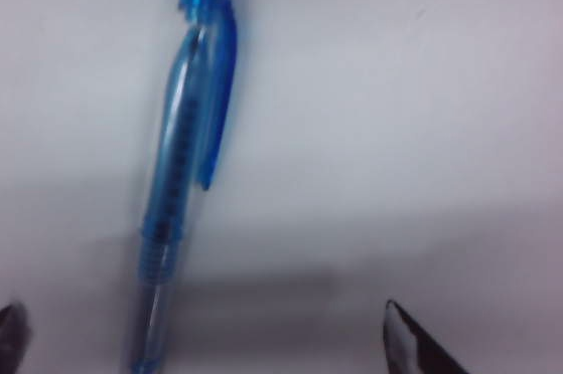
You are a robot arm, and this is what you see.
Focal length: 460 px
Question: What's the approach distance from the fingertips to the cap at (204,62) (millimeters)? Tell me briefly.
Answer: Looks like 40 mm.

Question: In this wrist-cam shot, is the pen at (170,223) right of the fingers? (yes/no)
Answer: No.

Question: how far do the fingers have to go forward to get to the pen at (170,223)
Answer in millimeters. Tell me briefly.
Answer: 28 mm from the fingertips.

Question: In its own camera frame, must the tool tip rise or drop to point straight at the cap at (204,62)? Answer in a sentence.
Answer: Head up to aim at the cap at (204,62).

